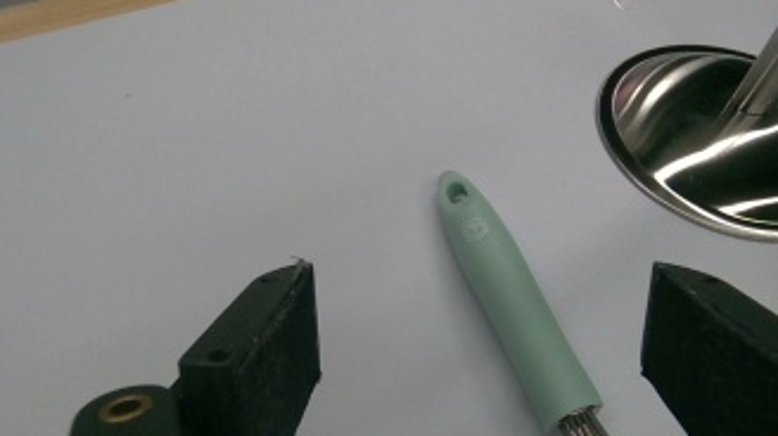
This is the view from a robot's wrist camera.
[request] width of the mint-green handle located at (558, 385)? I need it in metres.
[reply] Approx. 0.022 m
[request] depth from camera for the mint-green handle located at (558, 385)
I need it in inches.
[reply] Approx. 7.0 in
